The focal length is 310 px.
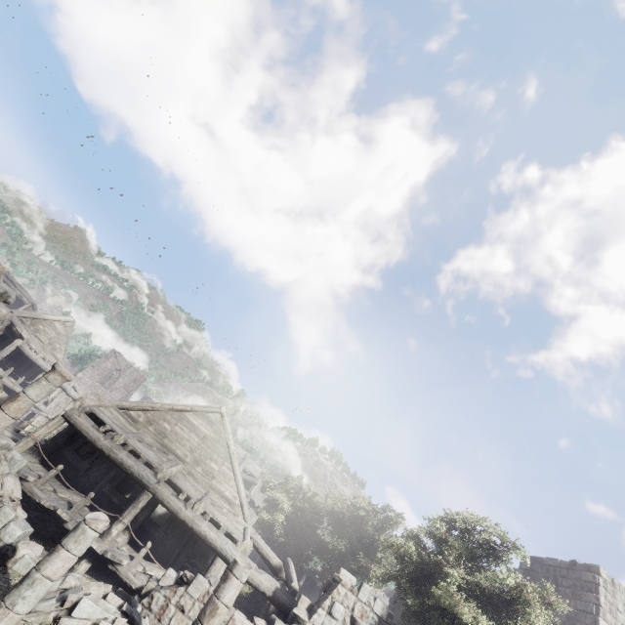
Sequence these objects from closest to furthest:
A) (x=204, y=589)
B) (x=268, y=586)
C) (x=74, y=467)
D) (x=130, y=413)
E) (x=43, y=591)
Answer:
(x=43, y=591)
(x=204, y=589)
(x=268, y=586)
(x=74, y=467)
(x=130, y=413)

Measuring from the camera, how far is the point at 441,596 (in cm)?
1023

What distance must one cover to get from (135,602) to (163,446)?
670cm

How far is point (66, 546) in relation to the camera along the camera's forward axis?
6.84 metres

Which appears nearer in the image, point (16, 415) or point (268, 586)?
point (16, 415)

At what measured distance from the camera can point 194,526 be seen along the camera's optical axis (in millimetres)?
11562

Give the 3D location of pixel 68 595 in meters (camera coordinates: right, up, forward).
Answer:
(-5.83, -6.77, 7.48)

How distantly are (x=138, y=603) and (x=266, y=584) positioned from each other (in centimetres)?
448

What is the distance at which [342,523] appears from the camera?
74.9 feet

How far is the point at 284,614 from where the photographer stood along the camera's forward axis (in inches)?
437

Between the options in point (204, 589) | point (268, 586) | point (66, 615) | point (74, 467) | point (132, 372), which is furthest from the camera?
point (132, 372)

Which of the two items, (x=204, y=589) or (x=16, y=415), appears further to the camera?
(x=204, y=589)

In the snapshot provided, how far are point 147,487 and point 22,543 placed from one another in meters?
3.56

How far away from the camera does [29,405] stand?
26.0 feet

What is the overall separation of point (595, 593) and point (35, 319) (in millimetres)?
38568

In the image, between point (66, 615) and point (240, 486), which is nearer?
point (66, 615)

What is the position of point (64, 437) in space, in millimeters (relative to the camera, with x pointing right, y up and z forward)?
(-10503, -5324, 13258)

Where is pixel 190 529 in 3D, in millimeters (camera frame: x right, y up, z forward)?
(-4495, -8034, 11555)

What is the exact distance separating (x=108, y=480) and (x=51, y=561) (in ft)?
24.1

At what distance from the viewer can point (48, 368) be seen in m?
25.1

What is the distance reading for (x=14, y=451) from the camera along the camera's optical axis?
9.63 metres

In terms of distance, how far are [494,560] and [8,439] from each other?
57.4 ft

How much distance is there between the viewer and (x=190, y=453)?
1482 cm
